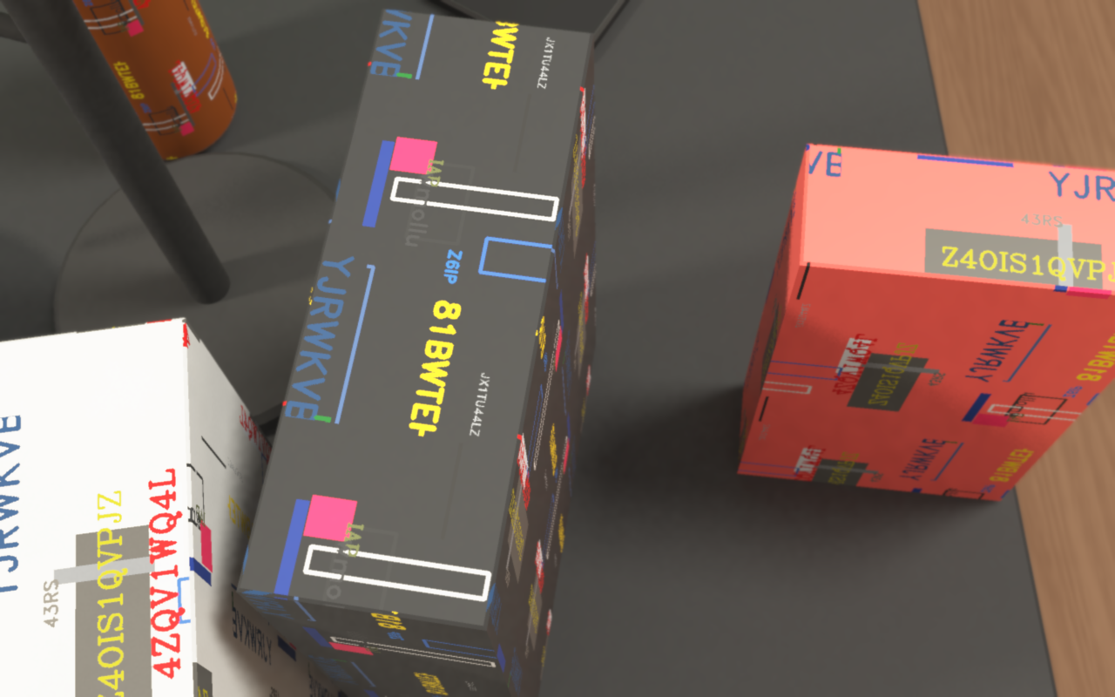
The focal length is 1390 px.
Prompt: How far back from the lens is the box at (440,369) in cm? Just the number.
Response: 32.0

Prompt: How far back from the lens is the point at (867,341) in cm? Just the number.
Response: 39.7

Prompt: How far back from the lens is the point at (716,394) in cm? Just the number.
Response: 53.4

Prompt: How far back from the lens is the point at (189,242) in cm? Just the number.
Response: 49.6

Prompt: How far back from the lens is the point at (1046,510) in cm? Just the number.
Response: 134.3

